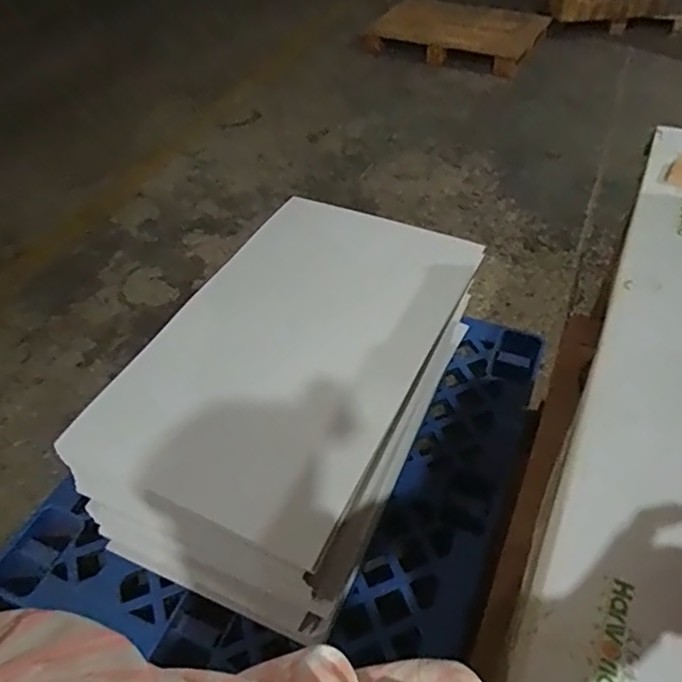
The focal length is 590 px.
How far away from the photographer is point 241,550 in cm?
95.2

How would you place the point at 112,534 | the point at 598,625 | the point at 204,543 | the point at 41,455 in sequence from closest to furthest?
1. the point at 598,625
2. the point at 204,543
3. the point at 112,534
4. the point at 41,455

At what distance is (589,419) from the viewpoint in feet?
2.071

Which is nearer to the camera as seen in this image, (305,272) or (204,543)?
(204,543)

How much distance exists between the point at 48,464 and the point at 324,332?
87.7cm

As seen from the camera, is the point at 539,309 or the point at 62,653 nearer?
the point at 62,653

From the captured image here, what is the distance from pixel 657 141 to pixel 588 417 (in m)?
0.638

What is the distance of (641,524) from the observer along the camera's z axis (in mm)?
553

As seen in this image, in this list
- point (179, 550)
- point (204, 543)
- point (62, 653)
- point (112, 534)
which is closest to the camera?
point (62, 653)

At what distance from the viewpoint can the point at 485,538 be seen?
3.982ft

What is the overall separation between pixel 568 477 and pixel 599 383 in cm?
13.3

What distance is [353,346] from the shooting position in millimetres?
1165

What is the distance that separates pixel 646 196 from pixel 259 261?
750 mm

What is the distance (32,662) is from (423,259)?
112.4cm

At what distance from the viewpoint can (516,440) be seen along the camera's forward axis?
136.2 centimetres

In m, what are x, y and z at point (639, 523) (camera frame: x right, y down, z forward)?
(0.280, 0.171, 0.554)

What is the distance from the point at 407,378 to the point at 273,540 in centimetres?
37.8

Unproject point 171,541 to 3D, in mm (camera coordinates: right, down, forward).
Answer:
(-315, 372, 1097)

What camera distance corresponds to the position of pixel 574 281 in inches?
79.48

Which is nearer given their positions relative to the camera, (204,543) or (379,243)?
(204,543)

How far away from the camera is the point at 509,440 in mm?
1369

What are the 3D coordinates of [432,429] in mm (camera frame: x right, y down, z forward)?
(225, 218, 1457)

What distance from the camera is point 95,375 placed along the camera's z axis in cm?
174.8
